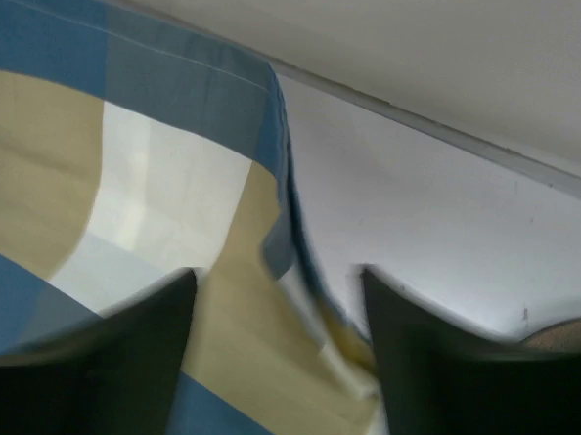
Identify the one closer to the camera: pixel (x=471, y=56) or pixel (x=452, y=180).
Pixel (x=471, y=56)
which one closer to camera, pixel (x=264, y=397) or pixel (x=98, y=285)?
Pixel (x=264, y=397)
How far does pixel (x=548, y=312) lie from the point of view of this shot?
29.8 cm
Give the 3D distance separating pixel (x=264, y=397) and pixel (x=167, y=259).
15.0 cm
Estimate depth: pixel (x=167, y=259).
35.7 cm
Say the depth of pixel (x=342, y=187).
36.2 cm
